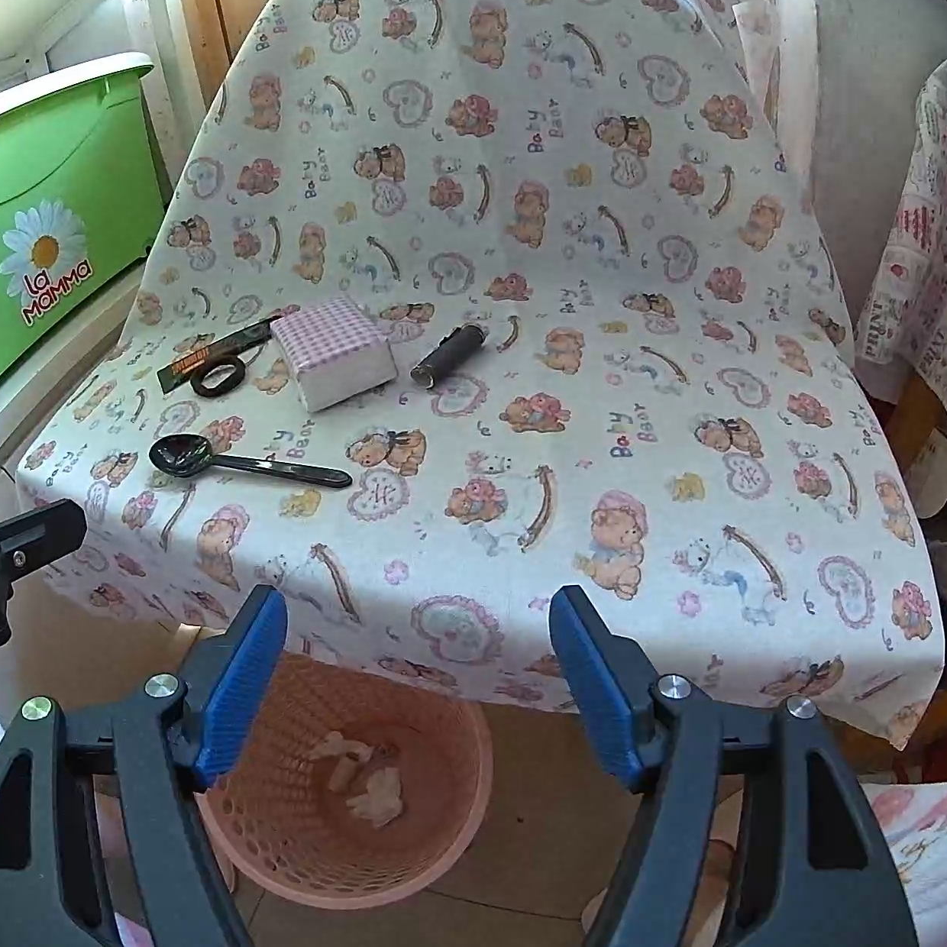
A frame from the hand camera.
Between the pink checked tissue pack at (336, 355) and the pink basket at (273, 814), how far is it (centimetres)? 41.4cm
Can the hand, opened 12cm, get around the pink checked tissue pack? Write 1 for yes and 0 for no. 1
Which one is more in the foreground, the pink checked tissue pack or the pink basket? The pink checked tissue pack
